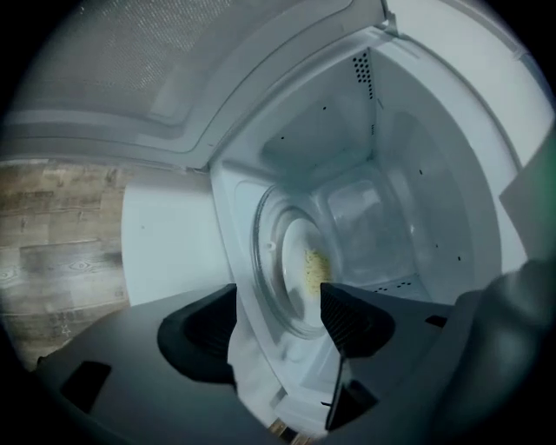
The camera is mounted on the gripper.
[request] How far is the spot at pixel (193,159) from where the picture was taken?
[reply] around 12.0 cm
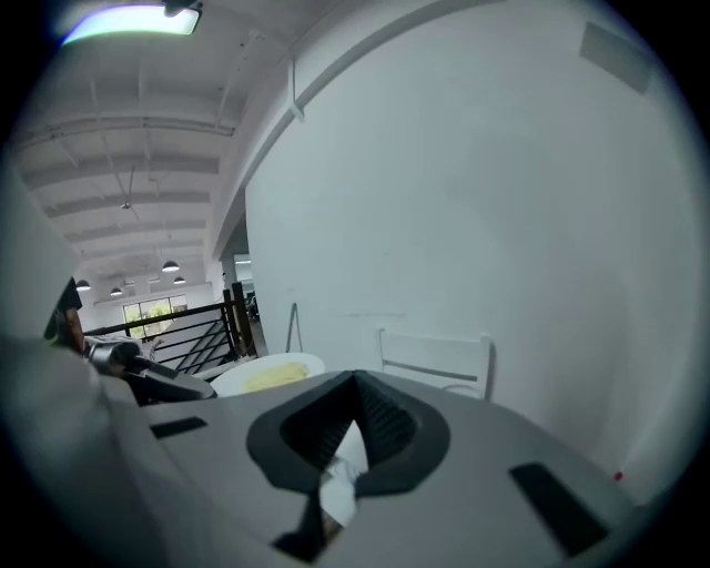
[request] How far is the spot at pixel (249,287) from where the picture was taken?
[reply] around 475.4 cm
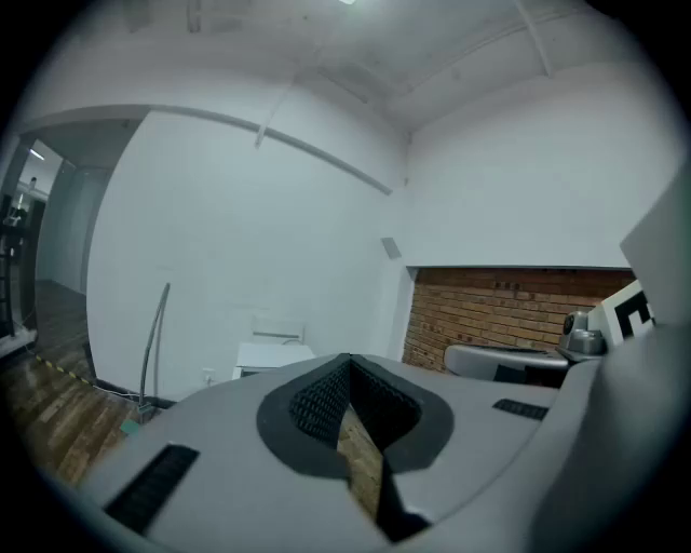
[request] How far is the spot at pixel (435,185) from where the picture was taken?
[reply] around 127.1 cm
